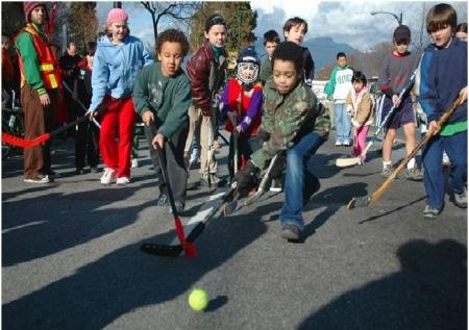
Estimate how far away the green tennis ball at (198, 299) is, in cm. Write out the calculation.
Edges: (198, 288), (198, 311)
Physical span ≈ 12.3 cm
Span in the image = 311 − 288 = 23 px
Focal length ≈ 520 px
Depth = focal length × physical span / span in the image = 520 × 12.3 / 23 = 278.1 cm
